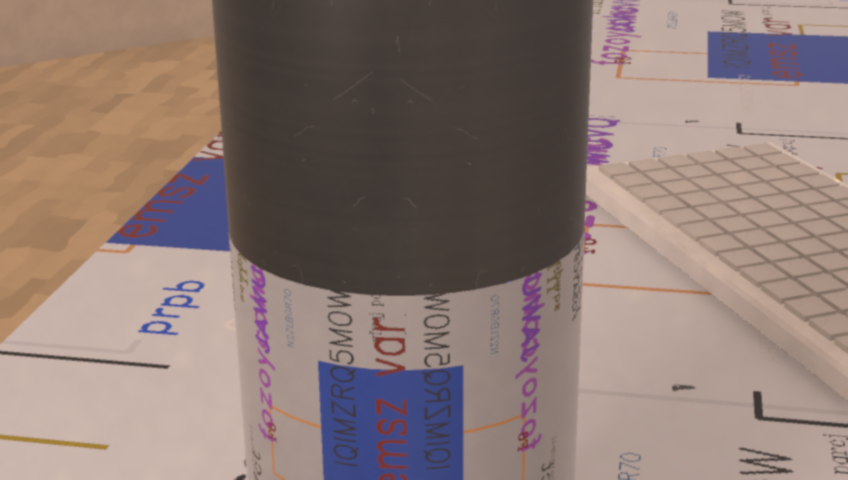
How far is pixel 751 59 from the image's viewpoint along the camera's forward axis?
103.1 centimetres

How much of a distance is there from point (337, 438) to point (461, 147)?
0.077 m

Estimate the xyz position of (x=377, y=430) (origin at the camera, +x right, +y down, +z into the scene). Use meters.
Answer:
(-0.011, 0.044, 0.308)

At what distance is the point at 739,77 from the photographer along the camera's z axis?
0.987 metres

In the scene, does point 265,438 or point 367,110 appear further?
point 265,438

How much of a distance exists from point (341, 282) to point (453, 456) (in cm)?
5.1

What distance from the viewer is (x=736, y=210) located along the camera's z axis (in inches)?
27.75

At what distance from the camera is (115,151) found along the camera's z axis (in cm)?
279.3

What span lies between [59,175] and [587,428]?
227.8 cm

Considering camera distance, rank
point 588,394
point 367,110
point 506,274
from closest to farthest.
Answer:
1. point 367,110
2. point 506,274
3. point 588,394

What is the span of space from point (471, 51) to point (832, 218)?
464 millimetres

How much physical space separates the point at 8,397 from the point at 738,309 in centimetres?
32.9

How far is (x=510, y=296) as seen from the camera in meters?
0.301

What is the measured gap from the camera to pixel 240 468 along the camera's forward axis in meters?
0.513

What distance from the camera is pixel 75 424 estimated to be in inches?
21.44

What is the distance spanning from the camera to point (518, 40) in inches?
10.98

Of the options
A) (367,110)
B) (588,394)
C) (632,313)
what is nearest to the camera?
(367,110)

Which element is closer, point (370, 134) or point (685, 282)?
point (370, 134)

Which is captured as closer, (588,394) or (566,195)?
(566,195)

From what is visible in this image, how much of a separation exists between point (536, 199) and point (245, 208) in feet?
0.218

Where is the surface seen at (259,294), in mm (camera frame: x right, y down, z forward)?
(-38, 13, 311)

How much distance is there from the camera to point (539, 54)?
0.931ft

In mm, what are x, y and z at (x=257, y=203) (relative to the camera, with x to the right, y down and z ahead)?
(-37, -8, 301)
